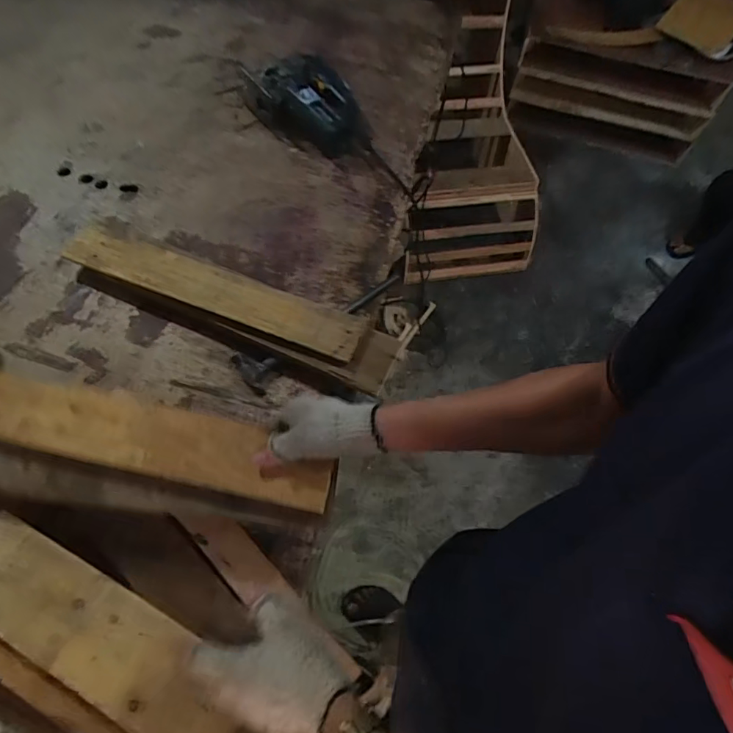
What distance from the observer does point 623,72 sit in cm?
153.7

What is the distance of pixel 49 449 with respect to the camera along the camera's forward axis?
0.55 m

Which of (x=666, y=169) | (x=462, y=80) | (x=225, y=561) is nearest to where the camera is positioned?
(x=225, y=561)

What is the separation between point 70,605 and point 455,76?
1.64 m

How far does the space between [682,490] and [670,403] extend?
0.05 metres

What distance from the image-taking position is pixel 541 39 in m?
1.56

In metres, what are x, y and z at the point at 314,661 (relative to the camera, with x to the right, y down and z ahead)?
(-0.043, 0.243, 0.396)

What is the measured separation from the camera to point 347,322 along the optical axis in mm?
693

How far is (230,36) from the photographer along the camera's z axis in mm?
1080

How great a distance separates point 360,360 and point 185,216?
43.0 cm

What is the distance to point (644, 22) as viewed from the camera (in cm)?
147.8

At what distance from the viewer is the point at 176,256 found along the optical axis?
0.75 metres

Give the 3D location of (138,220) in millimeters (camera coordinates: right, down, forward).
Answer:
(-393, -251, 828)

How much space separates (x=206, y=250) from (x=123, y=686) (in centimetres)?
61.3

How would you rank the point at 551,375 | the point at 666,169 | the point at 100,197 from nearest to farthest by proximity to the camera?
the point at 551,375
the point at 100,197
the point at 666,169

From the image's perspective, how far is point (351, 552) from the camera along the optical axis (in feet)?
4.18

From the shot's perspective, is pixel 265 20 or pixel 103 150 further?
pixel 265 20

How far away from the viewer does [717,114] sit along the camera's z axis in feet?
5.17

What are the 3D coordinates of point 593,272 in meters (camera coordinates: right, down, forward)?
(0.794, -0.327, 1.679)

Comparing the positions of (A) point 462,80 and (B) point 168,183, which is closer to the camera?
(B) point 168,183

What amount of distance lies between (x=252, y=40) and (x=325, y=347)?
2.657ft

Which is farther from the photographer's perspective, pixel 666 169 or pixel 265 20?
pixel 666 169

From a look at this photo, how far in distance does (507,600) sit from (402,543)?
996mm
